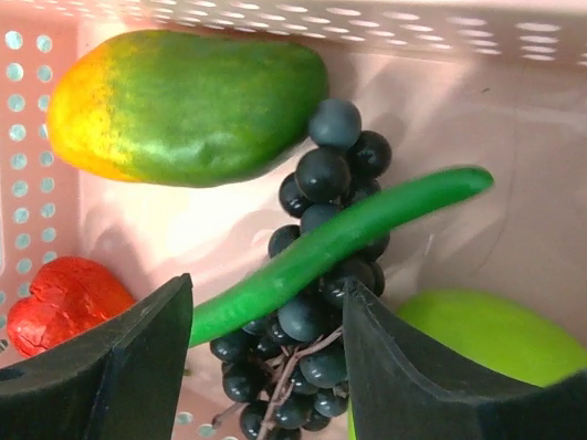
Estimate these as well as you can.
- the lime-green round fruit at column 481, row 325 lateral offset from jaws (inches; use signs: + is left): -2.8
